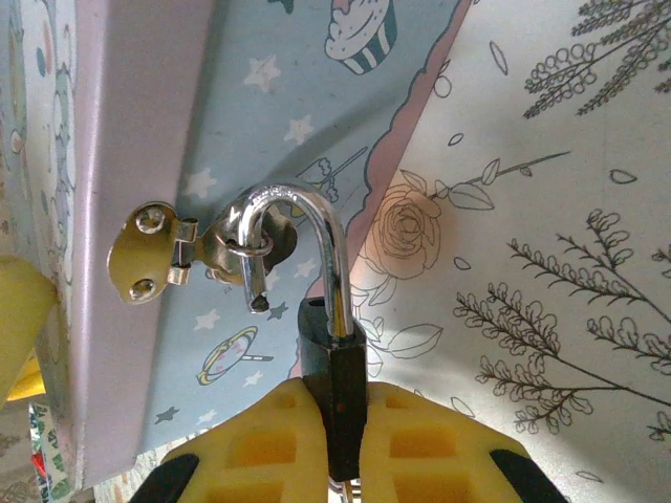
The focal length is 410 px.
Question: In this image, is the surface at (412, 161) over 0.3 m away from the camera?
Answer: no

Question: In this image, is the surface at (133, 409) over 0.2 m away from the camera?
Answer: no

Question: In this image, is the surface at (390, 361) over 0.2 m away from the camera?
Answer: no

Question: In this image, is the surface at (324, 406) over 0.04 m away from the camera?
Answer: yes

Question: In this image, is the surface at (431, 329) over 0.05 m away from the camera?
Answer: yes

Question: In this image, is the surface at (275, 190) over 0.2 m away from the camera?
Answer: no

